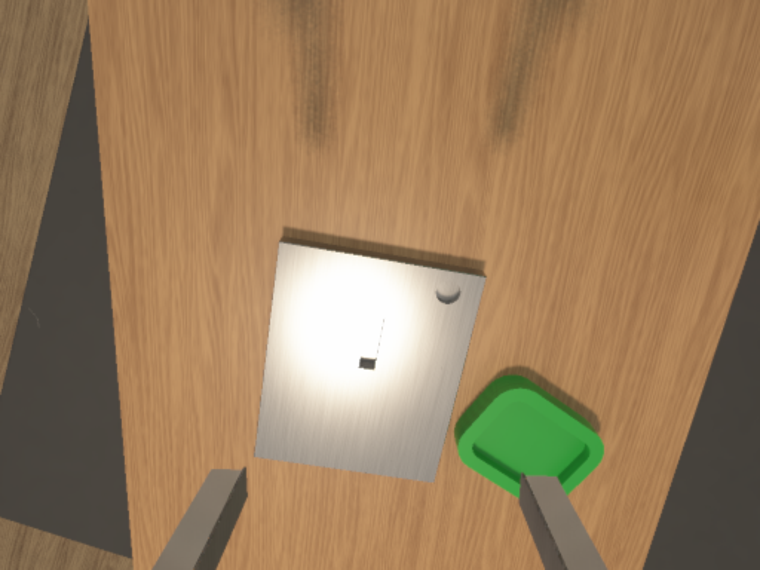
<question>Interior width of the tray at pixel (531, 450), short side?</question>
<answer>4.6 cm</answer>
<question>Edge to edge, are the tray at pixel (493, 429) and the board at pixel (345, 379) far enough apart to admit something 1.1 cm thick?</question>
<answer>No</answer>
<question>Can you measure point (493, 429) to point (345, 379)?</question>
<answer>9.8 cm</answer>
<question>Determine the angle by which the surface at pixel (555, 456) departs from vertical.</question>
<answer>90°</answer>
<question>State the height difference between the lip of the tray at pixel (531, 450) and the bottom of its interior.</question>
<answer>0.8 cm</answer>
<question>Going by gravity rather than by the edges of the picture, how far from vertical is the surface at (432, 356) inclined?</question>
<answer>90°</answer>
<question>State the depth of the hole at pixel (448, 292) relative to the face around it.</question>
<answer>0.6 cm</answer>
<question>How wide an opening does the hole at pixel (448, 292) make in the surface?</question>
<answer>1.4 cm</answer>
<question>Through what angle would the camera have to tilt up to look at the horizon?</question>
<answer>72°</answer>
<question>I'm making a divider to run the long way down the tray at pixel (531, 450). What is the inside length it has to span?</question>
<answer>6.5 cm</answer>
